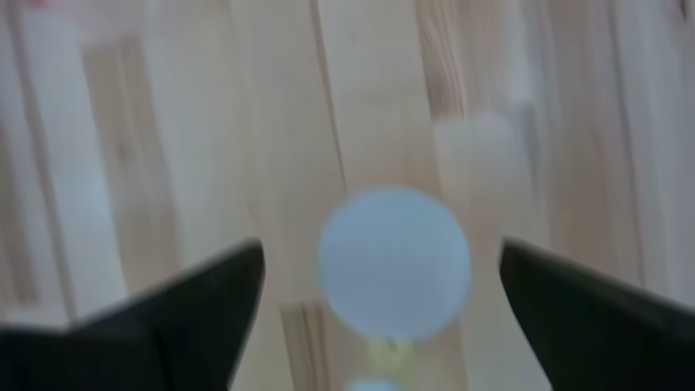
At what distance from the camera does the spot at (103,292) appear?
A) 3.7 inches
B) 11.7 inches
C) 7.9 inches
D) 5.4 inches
C

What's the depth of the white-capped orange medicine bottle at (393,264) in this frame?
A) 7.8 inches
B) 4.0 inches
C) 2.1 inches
B

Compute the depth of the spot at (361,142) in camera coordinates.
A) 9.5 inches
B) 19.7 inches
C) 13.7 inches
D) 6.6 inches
D

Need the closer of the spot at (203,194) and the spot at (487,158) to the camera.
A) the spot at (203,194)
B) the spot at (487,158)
B

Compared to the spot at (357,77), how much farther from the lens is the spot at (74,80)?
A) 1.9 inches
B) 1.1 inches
B

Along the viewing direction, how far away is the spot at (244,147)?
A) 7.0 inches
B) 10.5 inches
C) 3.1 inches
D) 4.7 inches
A

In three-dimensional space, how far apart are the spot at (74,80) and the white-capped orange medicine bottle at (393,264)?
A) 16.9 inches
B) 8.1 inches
B

